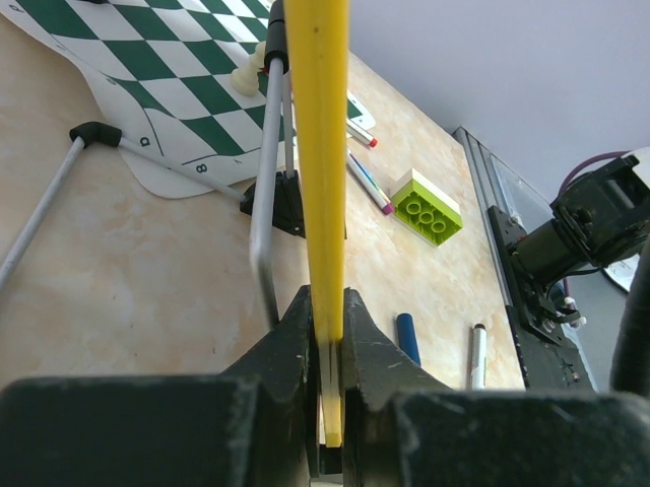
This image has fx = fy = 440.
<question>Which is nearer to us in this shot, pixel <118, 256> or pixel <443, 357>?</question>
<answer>pixel <118, 256></answer>
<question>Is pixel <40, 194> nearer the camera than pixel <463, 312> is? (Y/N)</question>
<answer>Y</answer>
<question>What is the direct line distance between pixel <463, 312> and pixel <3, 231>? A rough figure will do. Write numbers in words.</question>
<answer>thirty-three centimetres</answer>
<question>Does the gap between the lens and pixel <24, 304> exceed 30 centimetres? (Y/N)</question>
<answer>N</answer>
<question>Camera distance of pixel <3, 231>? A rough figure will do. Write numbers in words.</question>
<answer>eighteen centimetres</answer>
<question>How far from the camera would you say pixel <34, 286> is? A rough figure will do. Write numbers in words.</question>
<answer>seventeen centimetres</answer>
